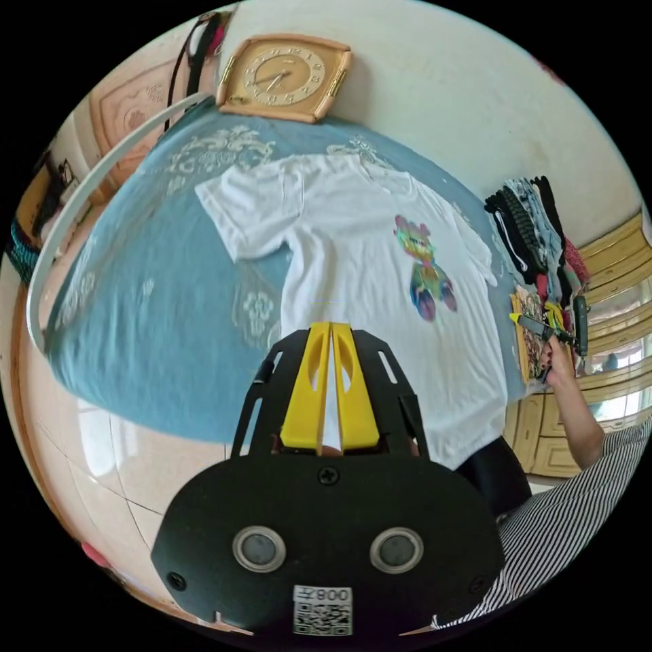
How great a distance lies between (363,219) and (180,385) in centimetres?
44.0

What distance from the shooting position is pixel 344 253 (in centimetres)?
32.5

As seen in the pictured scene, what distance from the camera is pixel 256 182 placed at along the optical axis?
298 mm

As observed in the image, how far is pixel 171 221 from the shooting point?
241 mm

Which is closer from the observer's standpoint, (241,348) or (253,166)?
(241,348)

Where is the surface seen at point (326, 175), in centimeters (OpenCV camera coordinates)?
(-0.3, -36.2, 35.9)

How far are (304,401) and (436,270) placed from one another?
1.502ft

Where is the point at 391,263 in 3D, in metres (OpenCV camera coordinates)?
(0.128, -0.136, 0.357)

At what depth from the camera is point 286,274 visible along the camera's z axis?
283 mm

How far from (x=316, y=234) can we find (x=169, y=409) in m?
0.35

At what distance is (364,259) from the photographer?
0.34 m

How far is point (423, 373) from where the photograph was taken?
0.32 m

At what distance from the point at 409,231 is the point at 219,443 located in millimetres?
556

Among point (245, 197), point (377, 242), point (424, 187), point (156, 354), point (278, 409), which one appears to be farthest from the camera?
point (424, 187)

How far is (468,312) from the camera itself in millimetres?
410

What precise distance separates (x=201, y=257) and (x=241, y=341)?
0.504 ft

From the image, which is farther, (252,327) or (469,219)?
(469,219)

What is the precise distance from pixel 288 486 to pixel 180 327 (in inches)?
10.61

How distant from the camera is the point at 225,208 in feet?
0.91

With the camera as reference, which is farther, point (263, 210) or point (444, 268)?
point (444, 268)

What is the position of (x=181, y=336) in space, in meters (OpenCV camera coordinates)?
(-0.203, 0.007, 0.220)

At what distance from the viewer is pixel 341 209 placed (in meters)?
0.35

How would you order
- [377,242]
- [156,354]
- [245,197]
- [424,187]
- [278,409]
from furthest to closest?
[424,187] → [377,242] → [245,197] → [156,354] → [278,409]
